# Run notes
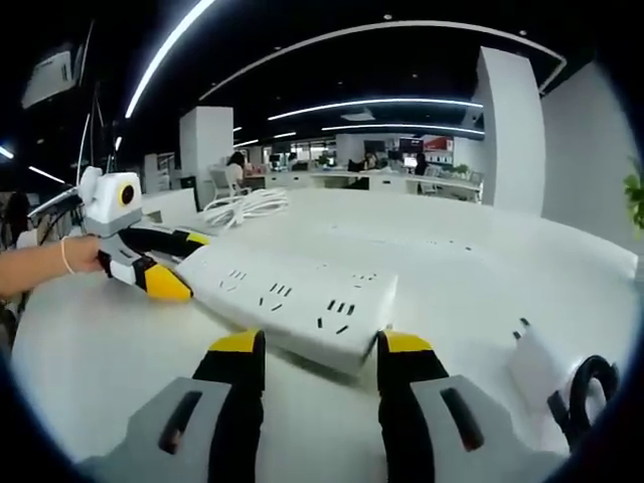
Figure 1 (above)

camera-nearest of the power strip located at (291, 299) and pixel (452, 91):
The power strip located at (291, 299)
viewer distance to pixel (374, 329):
4.5 inches
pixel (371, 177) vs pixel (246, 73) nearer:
Pixel (371, 177)
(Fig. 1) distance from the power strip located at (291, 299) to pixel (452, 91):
180.2 inches
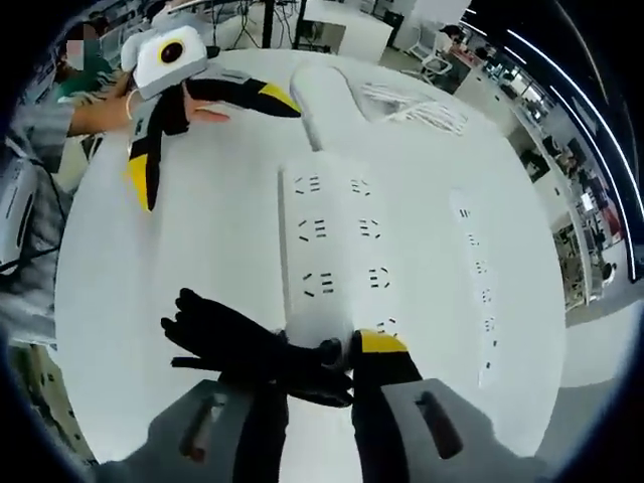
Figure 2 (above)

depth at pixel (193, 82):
5.9 inches
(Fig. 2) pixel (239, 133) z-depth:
9.5 inches
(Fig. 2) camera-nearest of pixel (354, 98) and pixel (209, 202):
Pixel (209, 202)
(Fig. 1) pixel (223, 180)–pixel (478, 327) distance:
127.7 inches
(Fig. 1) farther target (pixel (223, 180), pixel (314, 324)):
Pixel (223, 180)
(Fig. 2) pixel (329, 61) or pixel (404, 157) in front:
Pixel (404, 157)
